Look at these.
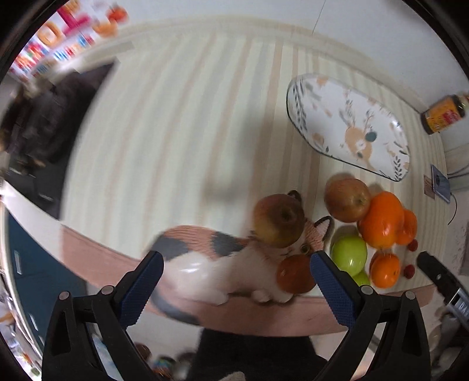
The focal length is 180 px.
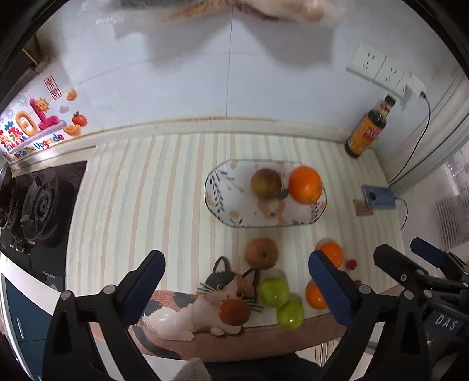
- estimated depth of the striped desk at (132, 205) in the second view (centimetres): 37.4
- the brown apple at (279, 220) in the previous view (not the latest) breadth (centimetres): 5.9
